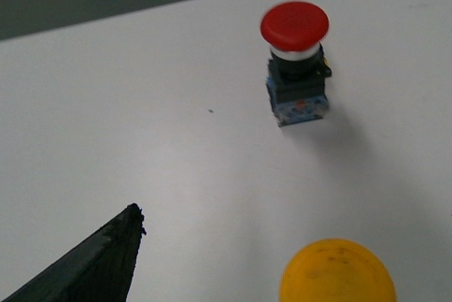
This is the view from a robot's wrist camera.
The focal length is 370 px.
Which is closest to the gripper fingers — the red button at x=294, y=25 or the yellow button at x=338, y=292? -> The yellow button is the closer one.
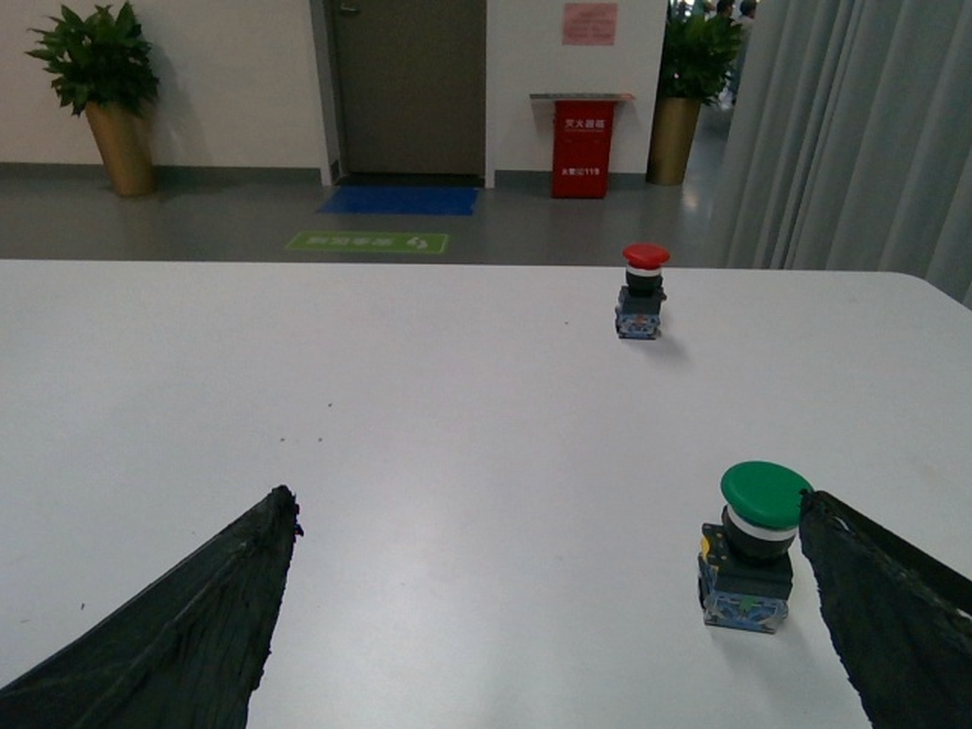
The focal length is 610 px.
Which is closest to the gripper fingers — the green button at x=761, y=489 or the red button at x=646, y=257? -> The green button is the closer one.
